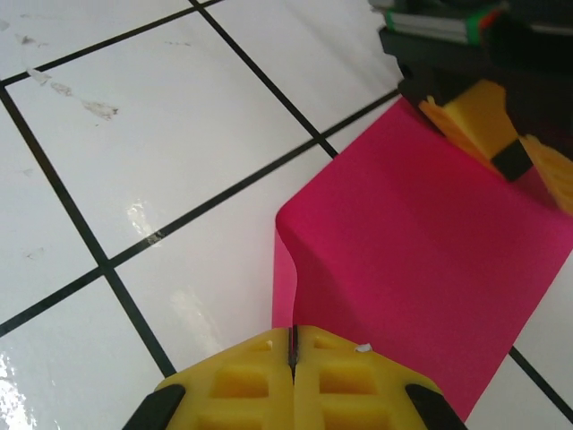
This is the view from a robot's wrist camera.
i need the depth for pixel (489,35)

0.081 metres

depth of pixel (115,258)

0.127 metres

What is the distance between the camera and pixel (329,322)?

0.124 metres

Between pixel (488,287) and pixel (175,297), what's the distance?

0.116 metres

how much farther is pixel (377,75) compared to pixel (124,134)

0.028 metres

